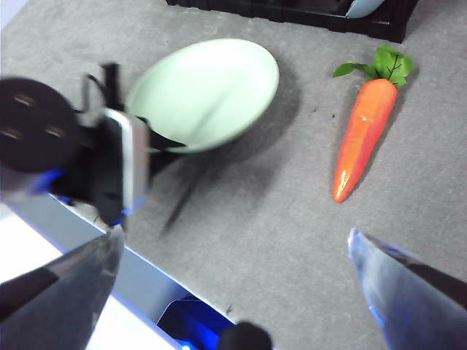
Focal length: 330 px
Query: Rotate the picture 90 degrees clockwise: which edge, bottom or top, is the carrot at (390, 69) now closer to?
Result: bottom
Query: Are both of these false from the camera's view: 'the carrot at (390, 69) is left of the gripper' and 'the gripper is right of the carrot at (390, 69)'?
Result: yes
